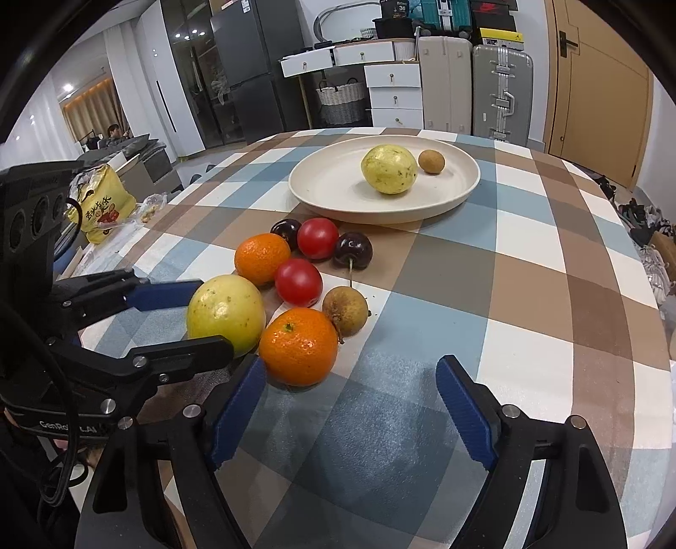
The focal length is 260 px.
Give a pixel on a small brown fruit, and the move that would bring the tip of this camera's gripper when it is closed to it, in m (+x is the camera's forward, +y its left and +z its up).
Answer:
(431, 161), offset (0.112, -0.084, 0.176)

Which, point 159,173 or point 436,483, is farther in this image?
point 159,173

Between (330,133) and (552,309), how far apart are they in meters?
0.458

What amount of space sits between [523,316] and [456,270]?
0.057 metres

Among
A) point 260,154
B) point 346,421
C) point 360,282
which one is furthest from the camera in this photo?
point 260,154

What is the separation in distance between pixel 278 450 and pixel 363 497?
49mm

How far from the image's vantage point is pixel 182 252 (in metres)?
0.245

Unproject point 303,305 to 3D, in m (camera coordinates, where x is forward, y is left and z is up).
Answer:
(0.158, 0.030, -0.008)

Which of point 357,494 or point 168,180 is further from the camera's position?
point 168,180

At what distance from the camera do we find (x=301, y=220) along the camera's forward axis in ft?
0.784

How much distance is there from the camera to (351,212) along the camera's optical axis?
185mm

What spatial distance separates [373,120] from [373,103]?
125mm

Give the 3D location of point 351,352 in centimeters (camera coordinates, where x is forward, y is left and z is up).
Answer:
(14.4, 0.0, -3.4)

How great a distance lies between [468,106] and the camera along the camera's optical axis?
1.072m

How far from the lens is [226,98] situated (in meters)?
1.654

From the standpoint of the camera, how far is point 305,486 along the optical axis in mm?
99

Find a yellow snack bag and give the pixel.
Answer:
(102,207)

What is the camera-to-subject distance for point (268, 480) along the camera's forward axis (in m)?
0.101

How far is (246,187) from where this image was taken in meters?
0.319
